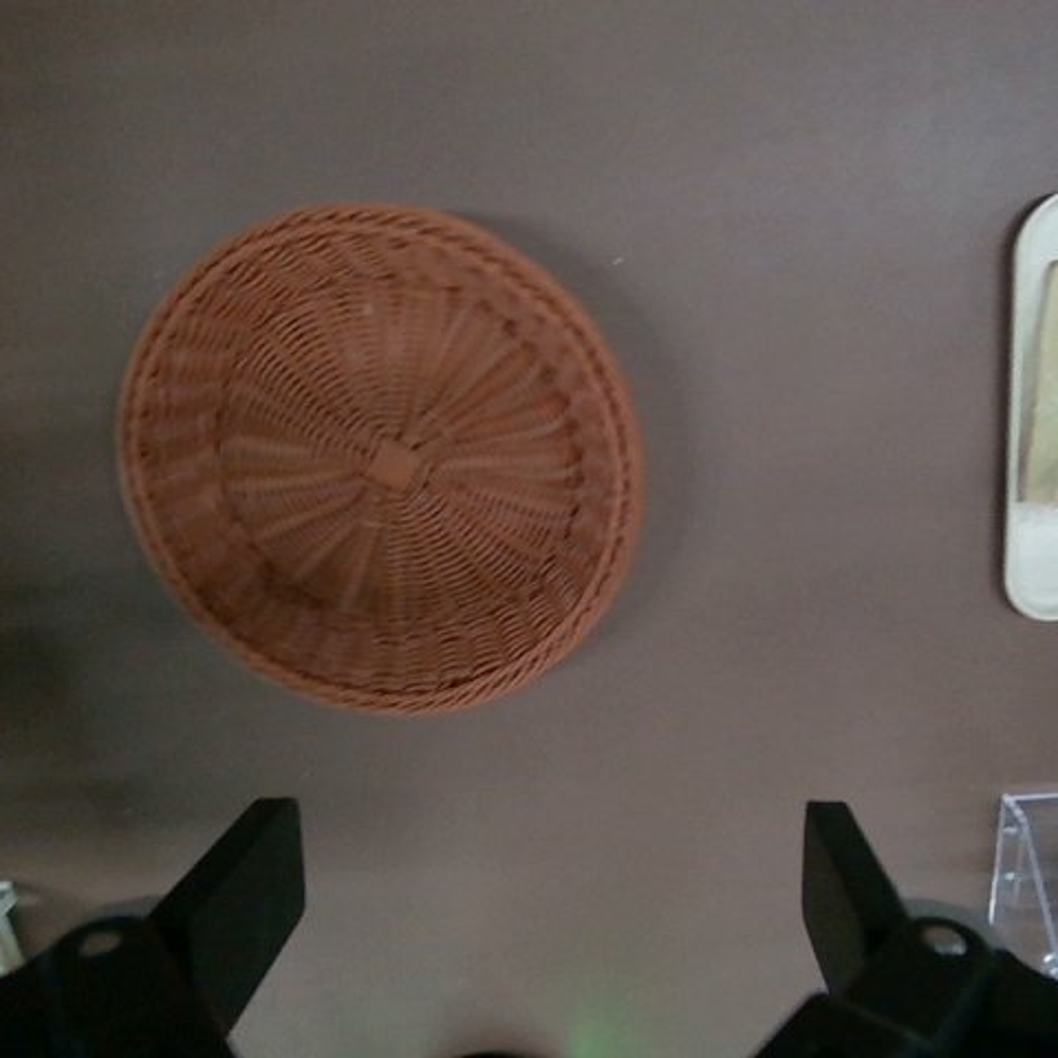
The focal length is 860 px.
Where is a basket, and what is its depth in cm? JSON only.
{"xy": [380, 450], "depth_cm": 51.3}
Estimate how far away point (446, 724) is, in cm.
59.1
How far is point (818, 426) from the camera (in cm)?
52.5
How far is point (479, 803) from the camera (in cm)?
61.3
